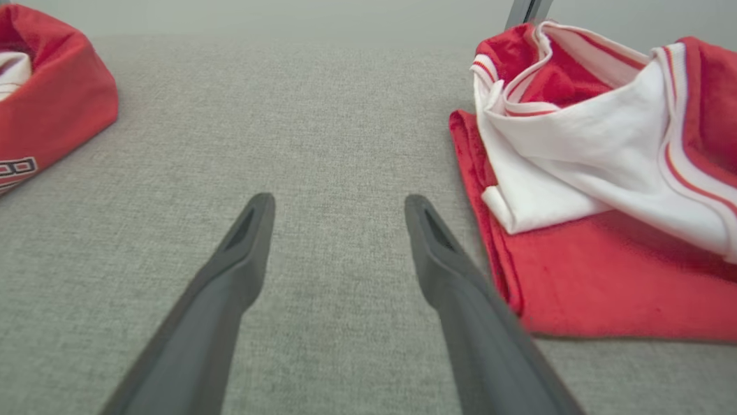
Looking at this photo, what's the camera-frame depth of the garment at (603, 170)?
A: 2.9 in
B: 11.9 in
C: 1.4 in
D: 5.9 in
D
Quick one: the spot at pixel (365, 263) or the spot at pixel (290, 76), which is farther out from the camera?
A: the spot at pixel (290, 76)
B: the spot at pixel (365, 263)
A
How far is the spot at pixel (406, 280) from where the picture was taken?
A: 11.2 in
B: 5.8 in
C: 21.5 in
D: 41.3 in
B
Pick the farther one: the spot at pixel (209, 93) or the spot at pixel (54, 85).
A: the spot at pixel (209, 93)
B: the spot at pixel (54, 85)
A
